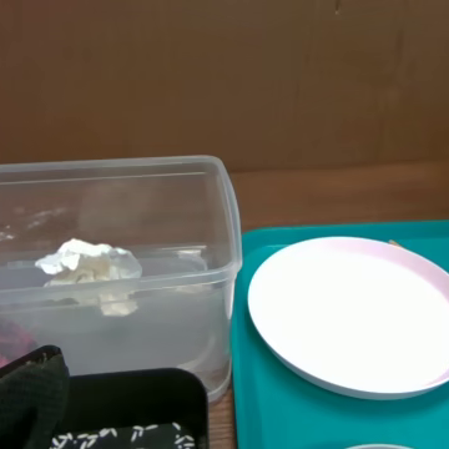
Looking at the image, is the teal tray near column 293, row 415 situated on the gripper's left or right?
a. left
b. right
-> b.
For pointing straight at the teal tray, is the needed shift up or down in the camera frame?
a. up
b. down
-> b.
